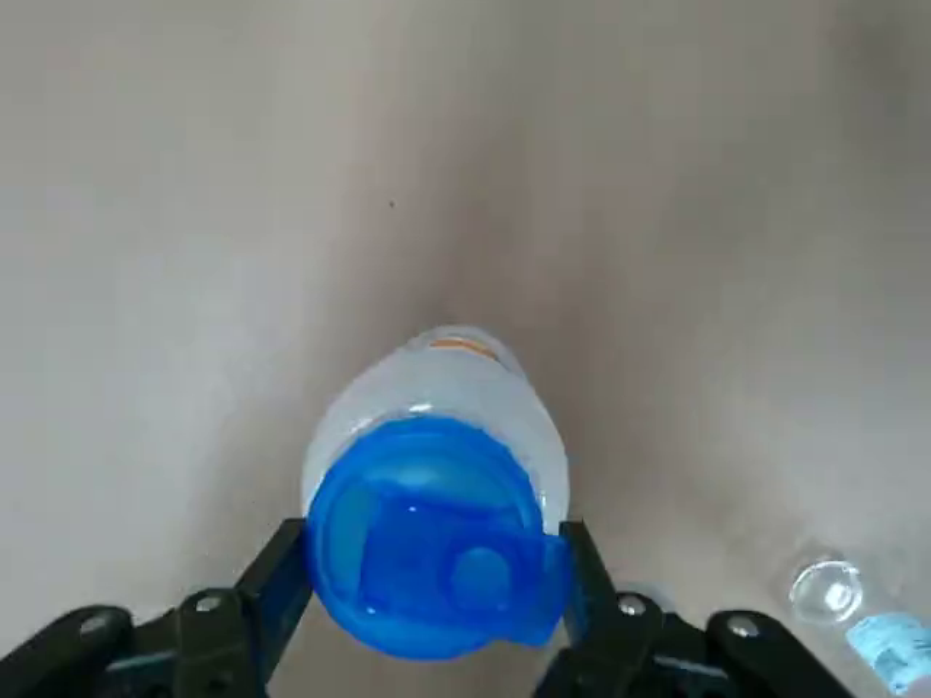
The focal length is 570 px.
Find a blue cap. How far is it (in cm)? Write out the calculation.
Position in the image: (434, 563)
Edges: (417, 416), (452, 656)
Apparent size = sqrt((452 - 417)^2 + (656 - 416)^2) = 243 px
Actual size: about 6.2 cm
Depth = focal length * actual size / apparent size = 570 * 6.2 / 243 = 14.5 cm
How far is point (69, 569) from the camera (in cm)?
43.6
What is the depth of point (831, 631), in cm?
43.0
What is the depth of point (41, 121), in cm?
38.2
